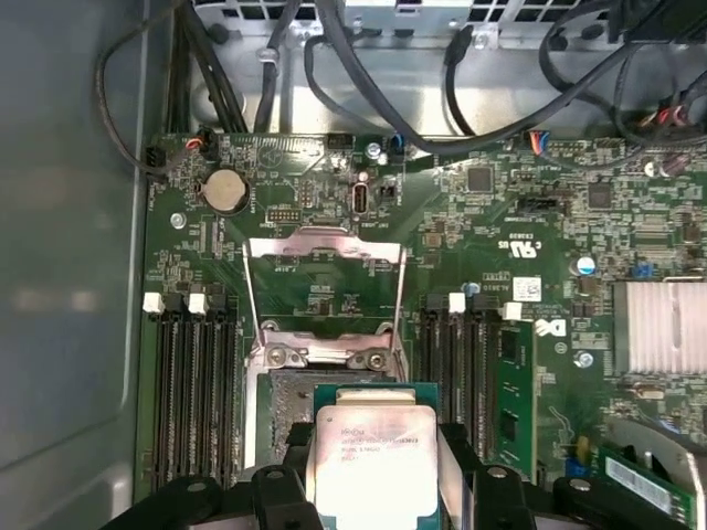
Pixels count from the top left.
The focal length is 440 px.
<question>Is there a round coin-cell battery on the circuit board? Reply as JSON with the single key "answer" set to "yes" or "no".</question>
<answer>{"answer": "yes"}</answer>
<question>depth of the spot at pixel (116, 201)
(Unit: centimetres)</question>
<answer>I'd estimate 19.3 cm.</answer>
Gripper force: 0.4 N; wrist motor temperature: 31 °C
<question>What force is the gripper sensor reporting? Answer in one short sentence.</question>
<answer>The gripper force is 0.4 N.</answer>
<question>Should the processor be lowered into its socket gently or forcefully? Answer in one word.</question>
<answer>Gently</answer>
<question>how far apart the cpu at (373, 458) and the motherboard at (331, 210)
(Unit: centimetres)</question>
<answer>The distance is about 11.3 cm.</answer>
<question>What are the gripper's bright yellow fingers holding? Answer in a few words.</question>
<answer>The fingers are black; they hold a processor.</answer>
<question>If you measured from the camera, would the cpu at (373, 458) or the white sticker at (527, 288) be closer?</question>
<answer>The cpu sits closer.</answer>
